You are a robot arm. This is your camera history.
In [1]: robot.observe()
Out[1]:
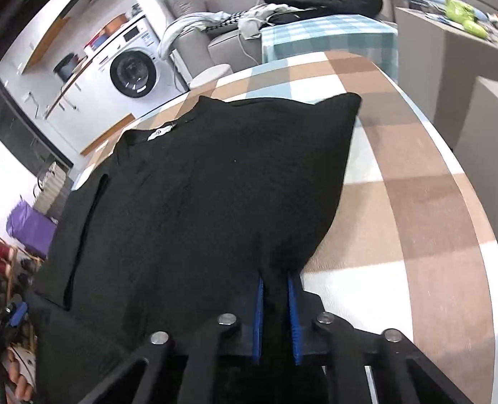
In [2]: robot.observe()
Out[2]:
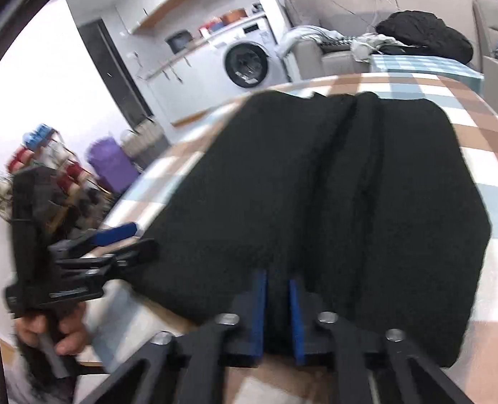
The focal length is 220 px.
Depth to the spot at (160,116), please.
295.4 centimetres

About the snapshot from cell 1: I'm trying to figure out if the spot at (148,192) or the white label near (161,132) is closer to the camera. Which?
the spot at (148,192)

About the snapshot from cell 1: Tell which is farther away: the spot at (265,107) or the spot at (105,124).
the spot at (105,124)

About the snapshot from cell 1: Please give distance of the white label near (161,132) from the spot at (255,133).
20.8 centimetres

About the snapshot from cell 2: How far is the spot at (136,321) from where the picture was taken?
16.7 centimetres

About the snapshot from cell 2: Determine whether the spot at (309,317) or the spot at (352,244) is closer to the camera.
the spot at (309,317)

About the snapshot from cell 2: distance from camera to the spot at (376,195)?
15.0 centimetres

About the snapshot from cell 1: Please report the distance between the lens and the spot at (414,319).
10.1 centimetres

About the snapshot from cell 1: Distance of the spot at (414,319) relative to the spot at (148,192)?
28.5 centimetres

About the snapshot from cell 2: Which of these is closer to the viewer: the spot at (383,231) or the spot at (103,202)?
the spot at (383,231)

